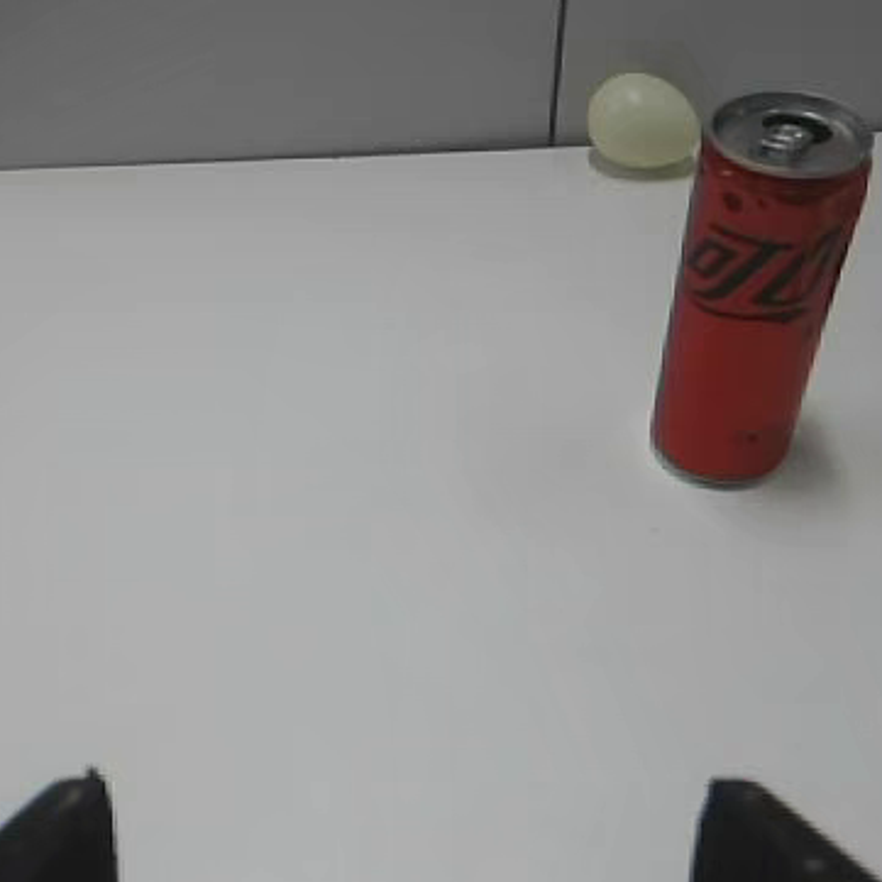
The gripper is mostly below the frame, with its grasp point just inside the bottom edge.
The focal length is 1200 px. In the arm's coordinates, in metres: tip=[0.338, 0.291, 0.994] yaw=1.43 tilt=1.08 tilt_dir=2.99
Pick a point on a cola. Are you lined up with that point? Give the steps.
Cola: at (761, 289)
Where the gripper would land if it went straight down: below the picture
Offset right in the picture ~ 0.124 m
Offset up in the picture ~ 0.272 m
Picture right, in the arm's axes = (cos(yaw), sin(yaw)) = (cos(1.43), sin(1.43)) = (0.140, 0.990)
Picture up, in the arm's axes = (-sin(yaw), cos(yaw)) = (-0.990, 0.140)
Move = offset right * picture right + offset up * picture up = 0.124 * (0.140, 0.990) + 0.272 * (-0.990, 0.140) = (-0.252, 0.161) m
Target = tip + move = (0.338, 0.291) + (-0.252, 0.161) = (0.086, 0.452) m
Distance to move = sqrt((-0.252)**2 + 0.161**2) = 0.299 m
Lined up (within 0.02 m)? 0.299 >= 0.02, so no
